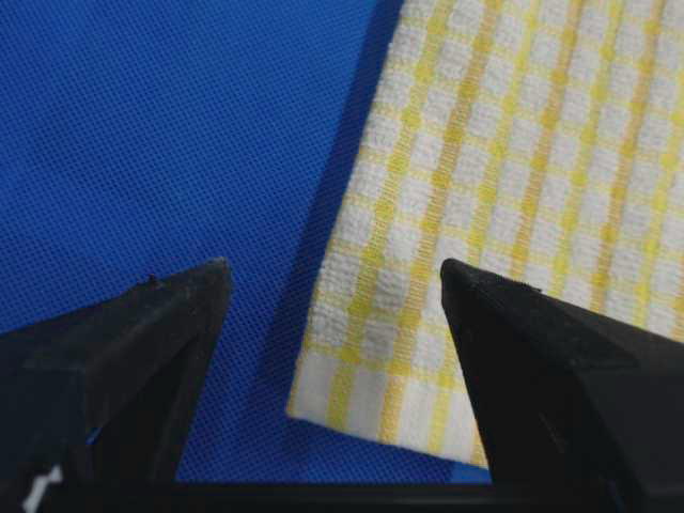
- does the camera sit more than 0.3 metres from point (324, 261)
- no
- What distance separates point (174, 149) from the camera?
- 0.179 metres
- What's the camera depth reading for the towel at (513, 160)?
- 0.182 metres
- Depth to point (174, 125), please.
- 0.179 metres
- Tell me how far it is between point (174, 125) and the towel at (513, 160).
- 0.091 metres
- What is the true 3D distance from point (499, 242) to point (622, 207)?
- 0.038 metres
